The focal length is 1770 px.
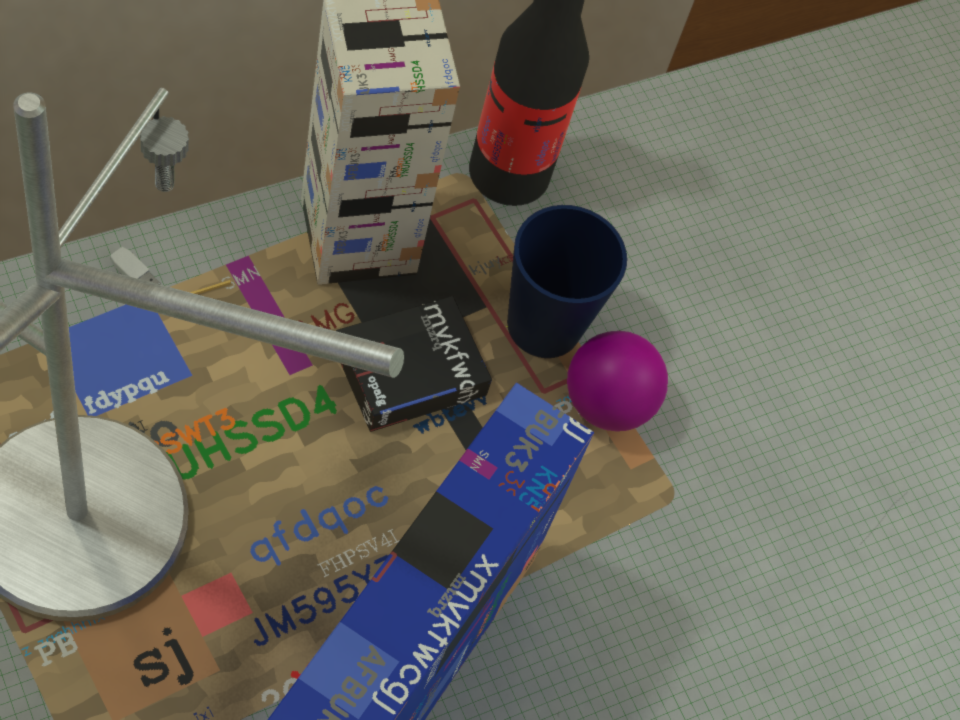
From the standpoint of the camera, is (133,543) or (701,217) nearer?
(133,543)

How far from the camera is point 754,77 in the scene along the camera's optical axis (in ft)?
4.459

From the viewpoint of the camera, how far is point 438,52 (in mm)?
1050

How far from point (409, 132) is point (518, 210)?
0.686 ft

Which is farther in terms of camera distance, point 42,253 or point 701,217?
point 701,217

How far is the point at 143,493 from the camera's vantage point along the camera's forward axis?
1.107 metres

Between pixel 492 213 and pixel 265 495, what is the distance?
0.273 meters

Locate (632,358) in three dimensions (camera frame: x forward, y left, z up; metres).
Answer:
(1.145, -0.098, 0.001)

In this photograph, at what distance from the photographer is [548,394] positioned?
120.0 cm

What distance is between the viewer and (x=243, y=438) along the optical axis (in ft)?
3.773

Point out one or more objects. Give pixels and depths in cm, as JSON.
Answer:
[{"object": "plug", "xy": [131, 265], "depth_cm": 119.0}, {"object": "bolt", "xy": [164, 148], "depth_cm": 88.1}]

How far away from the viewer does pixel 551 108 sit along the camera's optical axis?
116.9cm

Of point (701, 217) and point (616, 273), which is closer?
point (616, 273)

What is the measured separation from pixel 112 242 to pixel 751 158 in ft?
1.548

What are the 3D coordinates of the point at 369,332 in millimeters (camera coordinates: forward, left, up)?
(1173, 73, 18)

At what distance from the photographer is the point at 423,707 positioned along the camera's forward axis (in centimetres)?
100.9

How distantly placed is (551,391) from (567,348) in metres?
0.031

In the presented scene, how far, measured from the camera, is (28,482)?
109.9 centimetres
